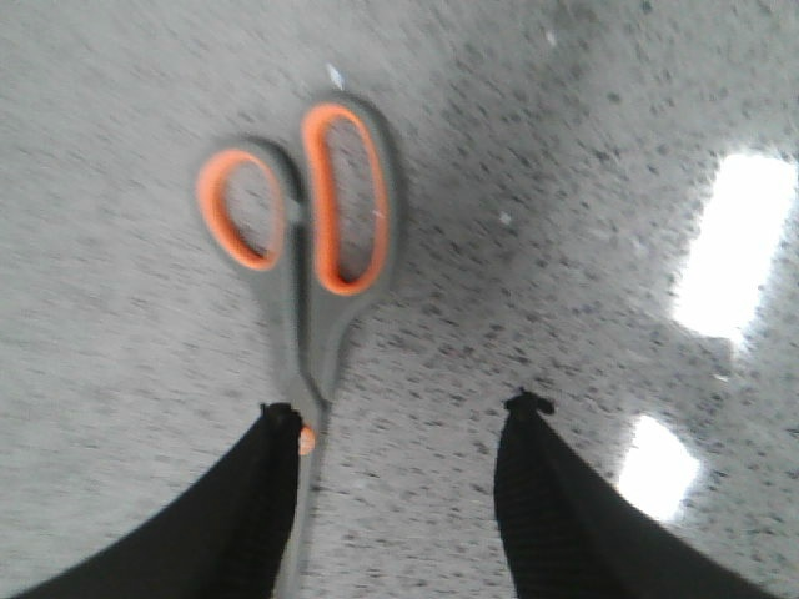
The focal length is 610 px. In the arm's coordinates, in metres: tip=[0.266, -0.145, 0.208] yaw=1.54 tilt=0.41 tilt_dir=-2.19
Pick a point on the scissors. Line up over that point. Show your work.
Scissors: at (308, 302)
Going straight down, the gripper lands at: (487, 344)
Gap right in the picture ≈ -0.061 m
Gap up in the picture ≈ 0.010 m
Picture right, in the arm's axes = (cos(yaw), sin(yaw)) = (cos(1.54), sin(1.54)) = (0.031, 1.000)
Picture up, in the arm's axes = (-sin(yaw), cos(yaw)) = (-1.000, 0.031)
Move = gap right × picture right + gap up × picture up = -0.061 × (0.031, 1.000) + 0.010 × (-1.000, 0.031) = (-0.012, -0.061) m
New position = tip + move = (0.266, -0.145) + (-0.012, -0.061) = (0.254, -0.206) m
Distance to move = √((-0.012)² + (-0.061)²) = 0.062 m
Lined up to begin with (within 0.02 m)? 0.062 ≥ 0.02, so no
